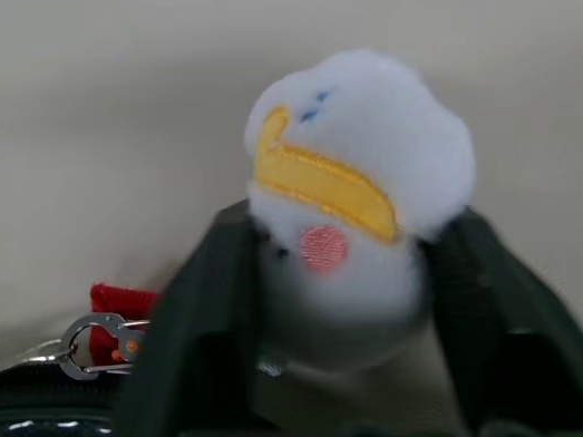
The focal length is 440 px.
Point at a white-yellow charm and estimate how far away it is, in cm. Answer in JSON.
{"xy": [357, 193], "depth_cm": 7.3}
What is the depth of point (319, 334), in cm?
7.7
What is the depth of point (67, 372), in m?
0.10
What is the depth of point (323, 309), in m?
0.08
